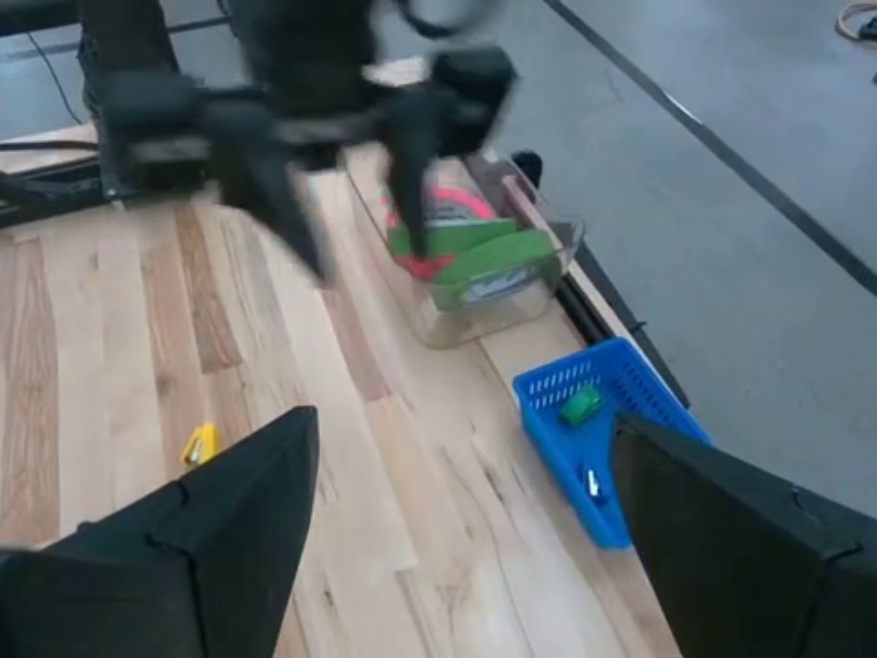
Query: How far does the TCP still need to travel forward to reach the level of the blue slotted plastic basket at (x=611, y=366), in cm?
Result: 38.1 cm.
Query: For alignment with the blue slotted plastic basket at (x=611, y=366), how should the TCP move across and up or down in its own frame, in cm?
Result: Right 16.4 cm; down 15.6 cm.
